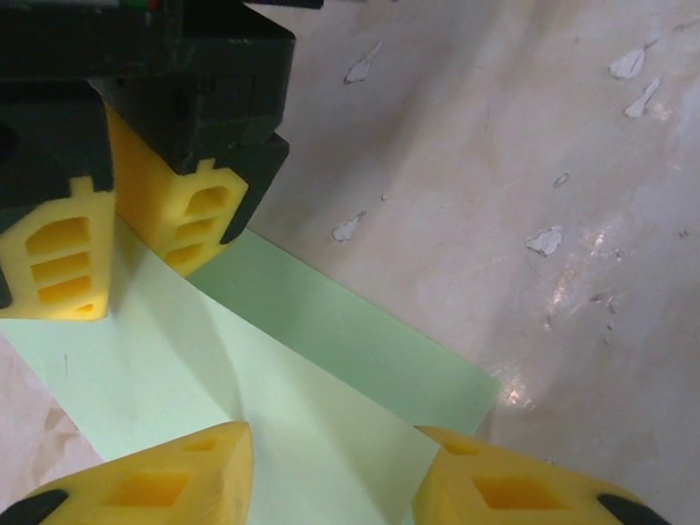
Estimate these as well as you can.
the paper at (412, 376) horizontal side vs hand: right
